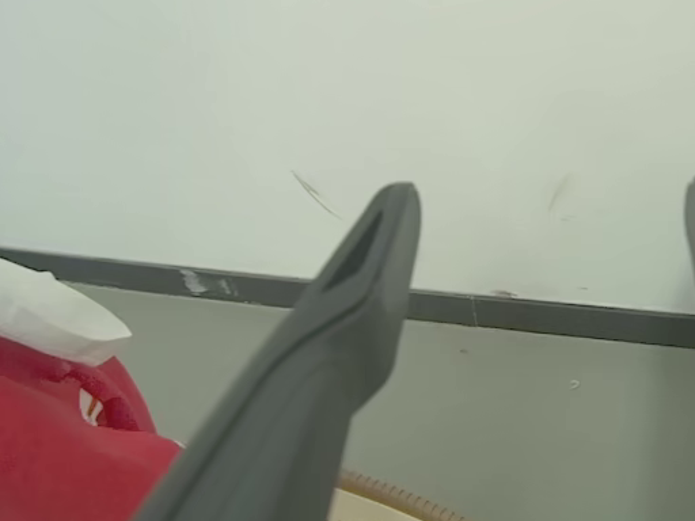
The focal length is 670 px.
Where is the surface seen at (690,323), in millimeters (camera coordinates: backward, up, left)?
(-598, -65, -322)

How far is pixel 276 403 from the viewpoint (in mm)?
78

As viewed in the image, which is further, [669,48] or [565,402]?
[565,402]

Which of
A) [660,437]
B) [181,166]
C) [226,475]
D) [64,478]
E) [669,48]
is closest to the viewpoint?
[226,475]

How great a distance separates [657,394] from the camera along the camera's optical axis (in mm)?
600

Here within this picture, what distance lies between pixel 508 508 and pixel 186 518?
55.7 centimetres

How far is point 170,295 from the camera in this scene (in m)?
0.908

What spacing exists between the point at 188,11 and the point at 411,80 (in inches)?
8.09

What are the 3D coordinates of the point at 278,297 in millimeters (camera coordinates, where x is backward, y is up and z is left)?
(-825, -41, 74)

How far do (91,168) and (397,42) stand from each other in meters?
0.426

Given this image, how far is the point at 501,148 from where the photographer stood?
0.559m

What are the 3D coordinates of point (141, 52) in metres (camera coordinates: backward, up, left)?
(-0.659, 0.193, 0.187)

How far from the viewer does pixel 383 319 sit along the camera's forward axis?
0.305ft

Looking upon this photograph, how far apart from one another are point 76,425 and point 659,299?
48.8 cm

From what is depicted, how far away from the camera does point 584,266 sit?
610mm

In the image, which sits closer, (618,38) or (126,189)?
(618,38)

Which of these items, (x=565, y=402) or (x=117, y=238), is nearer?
(x=565, y=402)

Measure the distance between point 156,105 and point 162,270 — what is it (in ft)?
0.827

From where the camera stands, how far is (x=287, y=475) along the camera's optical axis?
0.238 ft

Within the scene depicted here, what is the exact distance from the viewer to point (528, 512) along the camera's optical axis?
1.856ft

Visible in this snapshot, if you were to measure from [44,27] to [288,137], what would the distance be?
256 mm

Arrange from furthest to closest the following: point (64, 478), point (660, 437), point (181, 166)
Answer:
point (181, 166), point (660, 437), point (64, 478)

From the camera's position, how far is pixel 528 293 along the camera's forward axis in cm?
66.3
